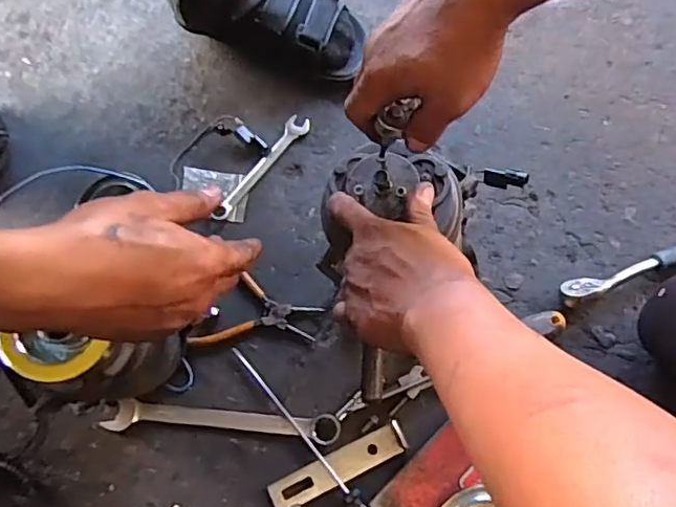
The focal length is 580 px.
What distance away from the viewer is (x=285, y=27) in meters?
0.709

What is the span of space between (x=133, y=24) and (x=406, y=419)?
630 millimetres

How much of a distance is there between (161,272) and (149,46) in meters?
0.579

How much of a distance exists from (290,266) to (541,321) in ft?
0.952

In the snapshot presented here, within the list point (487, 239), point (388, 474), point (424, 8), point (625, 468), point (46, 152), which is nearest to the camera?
point (625, 468)

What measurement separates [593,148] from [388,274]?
0.456 m

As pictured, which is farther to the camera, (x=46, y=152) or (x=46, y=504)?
(x=46, y=152)

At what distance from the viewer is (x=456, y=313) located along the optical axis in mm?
319

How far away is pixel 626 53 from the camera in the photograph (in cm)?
74.7

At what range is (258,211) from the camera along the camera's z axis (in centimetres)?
71.2

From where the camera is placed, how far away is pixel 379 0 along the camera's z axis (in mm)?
806

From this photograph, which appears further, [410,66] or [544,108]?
[544,108]

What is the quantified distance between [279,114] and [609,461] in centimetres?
65.5

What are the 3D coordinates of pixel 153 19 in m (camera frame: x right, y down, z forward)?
(-0.250, -0.319, 0.815)

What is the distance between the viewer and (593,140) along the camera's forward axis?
28.20 inches

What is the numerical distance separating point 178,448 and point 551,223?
49.5 centimetres

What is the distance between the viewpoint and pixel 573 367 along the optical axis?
25.4cm

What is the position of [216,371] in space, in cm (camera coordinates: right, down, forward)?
(-13.5, 13.1, 66.2)

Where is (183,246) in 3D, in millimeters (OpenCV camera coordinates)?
(-85, -4, 329)

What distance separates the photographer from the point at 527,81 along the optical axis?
2.480 ft

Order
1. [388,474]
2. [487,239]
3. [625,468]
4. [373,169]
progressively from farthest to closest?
[487,239]
[388,474]
[373,169]
[625,468]

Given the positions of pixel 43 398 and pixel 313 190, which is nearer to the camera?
pixel 43 398

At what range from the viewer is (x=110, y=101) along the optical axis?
2.552 ft
